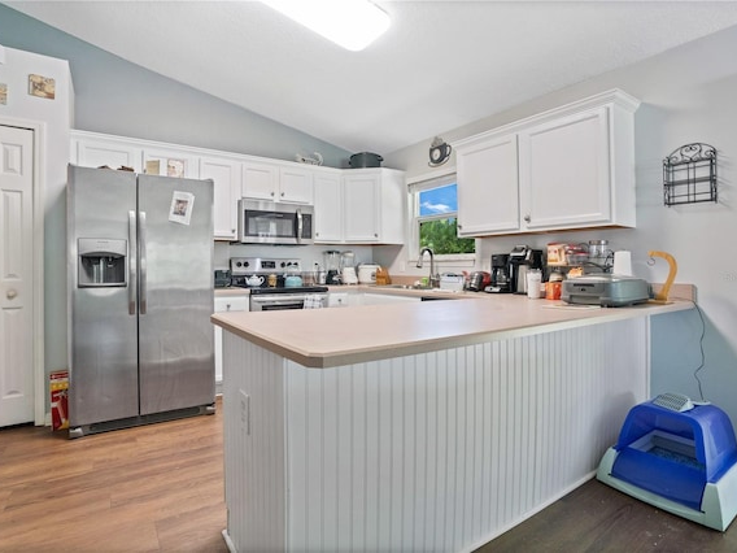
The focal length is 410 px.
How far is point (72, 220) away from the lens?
262 centimetres

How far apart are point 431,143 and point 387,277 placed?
1543 mm

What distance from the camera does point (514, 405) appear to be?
179 cm

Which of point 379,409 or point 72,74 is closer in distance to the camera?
point 379,409

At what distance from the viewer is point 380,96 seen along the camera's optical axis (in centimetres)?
361

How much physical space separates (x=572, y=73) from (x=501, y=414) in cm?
245

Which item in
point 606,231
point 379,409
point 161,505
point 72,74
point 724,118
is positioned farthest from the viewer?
point 72,74

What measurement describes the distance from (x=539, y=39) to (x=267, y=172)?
8.46 ft

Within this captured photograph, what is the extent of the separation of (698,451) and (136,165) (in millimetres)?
4175

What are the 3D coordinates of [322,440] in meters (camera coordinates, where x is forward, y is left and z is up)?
(1.18, 0.13, -0.48)

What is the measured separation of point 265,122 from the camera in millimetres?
4407

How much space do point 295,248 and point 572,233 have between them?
2.76 m

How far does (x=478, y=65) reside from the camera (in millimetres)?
2947

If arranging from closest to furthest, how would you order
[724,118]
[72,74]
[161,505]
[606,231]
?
[161,505]
[724,118]
[606,231]
[72,74]

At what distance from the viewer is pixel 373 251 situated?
5083 millimetres

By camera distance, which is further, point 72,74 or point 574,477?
point 72,74

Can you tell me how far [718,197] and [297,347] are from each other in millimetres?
2551

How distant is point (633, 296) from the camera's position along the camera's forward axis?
2.12 meters

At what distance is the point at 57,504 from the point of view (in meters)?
1.85

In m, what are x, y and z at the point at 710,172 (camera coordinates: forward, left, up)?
(2.33, -1.89, 0.58)

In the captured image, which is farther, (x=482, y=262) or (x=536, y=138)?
(x=482, y=262)

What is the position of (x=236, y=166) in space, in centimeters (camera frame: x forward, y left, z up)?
(391, 127, 106)

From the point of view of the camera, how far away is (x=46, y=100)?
284 cm
